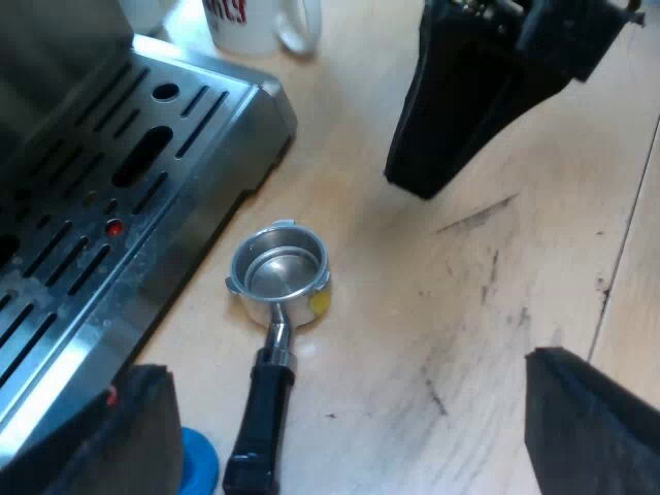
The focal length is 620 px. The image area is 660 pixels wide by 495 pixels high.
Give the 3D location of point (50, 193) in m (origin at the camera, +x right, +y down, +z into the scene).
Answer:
(-0.177, -0.043, 0.388)

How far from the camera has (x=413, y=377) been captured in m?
0.373

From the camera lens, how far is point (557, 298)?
39.9cm

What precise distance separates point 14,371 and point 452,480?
0.236 meters

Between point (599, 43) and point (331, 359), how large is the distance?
0.260 meters

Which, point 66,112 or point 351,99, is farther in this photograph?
point 351,99

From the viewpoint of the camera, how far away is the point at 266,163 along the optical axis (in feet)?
1.461

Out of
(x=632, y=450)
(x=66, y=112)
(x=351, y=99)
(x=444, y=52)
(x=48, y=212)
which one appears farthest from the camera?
(x=351, y=99)

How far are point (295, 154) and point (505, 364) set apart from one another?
0.219 metres

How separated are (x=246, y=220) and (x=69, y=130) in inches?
5.08

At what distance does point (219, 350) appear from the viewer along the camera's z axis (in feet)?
1.271

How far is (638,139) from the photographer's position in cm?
46.8

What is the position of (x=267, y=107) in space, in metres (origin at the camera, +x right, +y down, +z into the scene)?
(-0.049, -0.108, 0.433)

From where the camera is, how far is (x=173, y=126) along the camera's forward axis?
41.4 centimetres

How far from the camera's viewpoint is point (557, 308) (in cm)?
39.5

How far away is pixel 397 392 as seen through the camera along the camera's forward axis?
0.369 metres

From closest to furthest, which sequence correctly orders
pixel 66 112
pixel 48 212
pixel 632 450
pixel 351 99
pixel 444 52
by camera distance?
pixel 632 450
pixel 444 52
pixel 48 212
pixel 66 112
pixel 351 99

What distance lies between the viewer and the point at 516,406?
36.2 centimetres

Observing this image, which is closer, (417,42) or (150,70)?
(150,70)

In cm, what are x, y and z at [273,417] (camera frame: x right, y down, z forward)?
(-3.5, 8.3, 34.0)

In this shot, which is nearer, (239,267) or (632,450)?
(632,450)

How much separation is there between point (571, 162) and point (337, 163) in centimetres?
17.1

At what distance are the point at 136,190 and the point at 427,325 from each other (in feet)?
0.651
